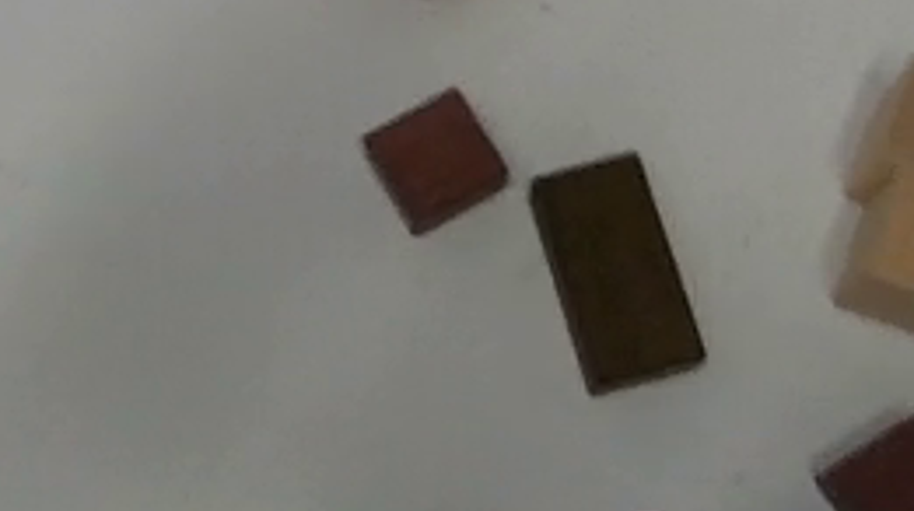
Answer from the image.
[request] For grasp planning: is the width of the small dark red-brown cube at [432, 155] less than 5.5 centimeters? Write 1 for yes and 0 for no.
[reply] 1
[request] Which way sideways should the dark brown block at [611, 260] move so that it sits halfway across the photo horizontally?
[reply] left
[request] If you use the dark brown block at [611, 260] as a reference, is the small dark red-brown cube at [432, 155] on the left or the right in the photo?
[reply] left
